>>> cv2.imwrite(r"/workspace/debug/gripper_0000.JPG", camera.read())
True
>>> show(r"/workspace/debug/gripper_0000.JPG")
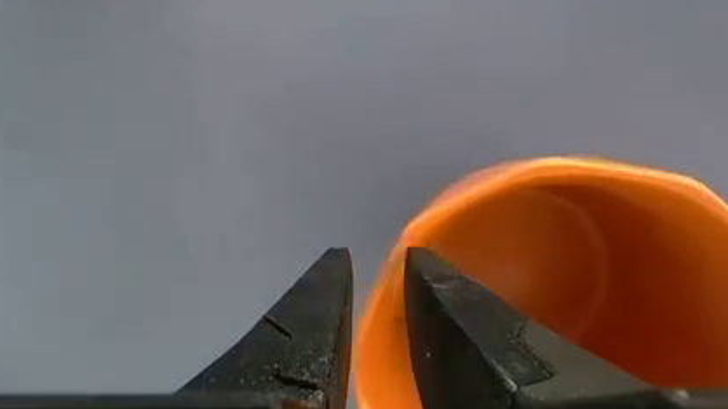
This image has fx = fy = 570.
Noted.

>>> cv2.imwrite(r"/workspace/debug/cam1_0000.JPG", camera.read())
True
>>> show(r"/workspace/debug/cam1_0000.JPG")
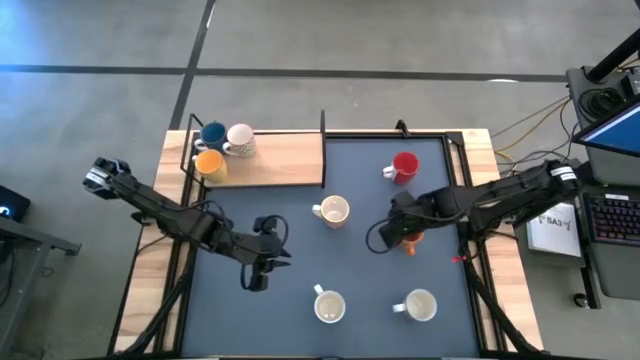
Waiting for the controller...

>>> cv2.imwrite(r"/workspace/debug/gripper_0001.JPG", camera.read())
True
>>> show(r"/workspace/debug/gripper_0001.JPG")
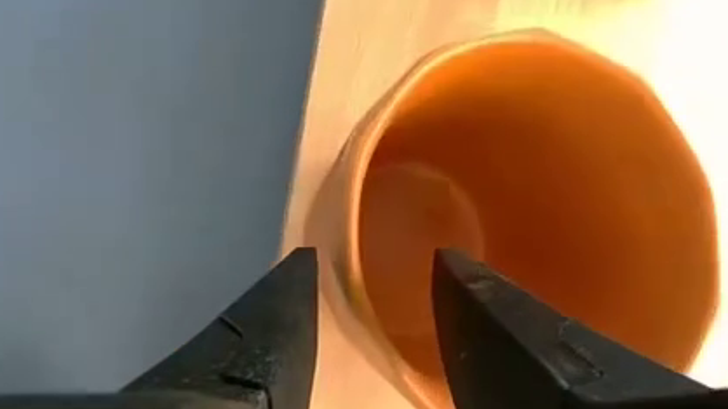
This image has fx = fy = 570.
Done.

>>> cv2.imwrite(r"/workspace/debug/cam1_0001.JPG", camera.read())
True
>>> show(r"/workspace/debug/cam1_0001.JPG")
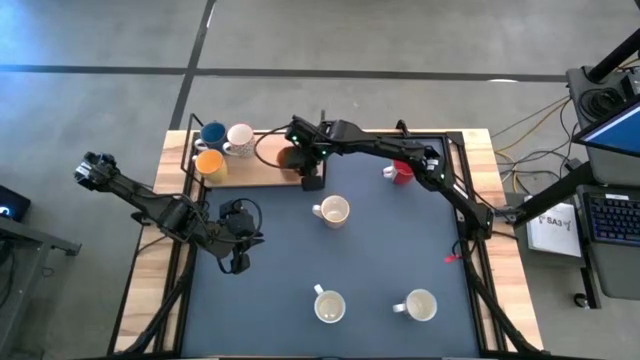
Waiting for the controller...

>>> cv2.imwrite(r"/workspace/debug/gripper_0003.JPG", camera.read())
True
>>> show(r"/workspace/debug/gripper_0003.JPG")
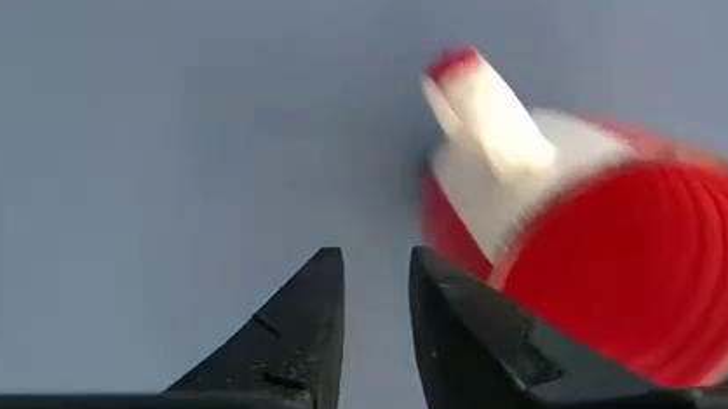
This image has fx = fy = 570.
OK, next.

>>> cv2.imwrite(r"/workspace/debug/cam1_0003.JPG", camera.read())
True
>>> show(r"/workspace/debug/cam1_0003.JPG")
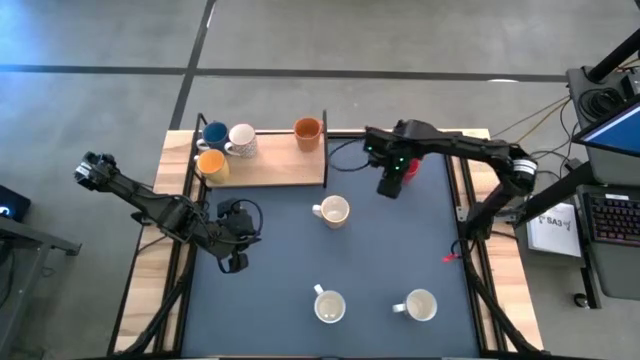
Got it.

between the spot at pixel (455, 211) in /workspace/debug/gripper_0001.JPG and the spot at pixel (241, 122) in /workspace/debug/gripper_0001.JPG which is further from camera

the spot at pixel (241, 122) in /workspace/debug/gripper_0001.JPG

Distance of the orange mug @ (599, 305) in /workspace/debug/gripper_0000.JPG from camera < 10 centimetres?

no

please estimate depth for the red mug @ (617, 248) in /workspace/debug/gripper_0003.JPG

14.6 centimetres

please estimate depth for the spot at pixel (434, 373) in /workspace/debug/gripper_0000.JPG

8.9 centimetres

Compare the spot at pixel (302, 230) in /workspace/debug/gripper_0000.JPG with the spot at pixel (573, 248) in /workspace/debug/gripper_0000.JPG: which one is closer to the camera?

the spot at pixel (573, 248) in /workspace/debug/gripper_0000.JPG

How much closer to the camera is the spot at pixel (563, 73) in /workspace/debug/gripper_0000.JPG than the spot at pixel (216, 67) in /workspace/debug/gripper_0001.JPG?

6.0 centimetres

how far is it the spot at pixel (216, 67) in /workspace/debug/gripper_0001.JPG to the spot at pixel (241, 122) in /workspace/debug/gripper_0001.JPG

2.8 centimetres

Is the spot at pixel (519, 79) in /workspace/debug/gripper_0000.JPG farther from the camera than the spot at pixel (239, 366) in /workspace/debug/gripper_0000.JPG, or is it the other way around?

the spot at pixel (519, 79) in /workspace/debug/gripper_0000.JPG

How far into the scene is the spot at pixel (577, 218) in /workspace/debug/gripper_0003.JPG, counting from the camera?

14.2 centimetres

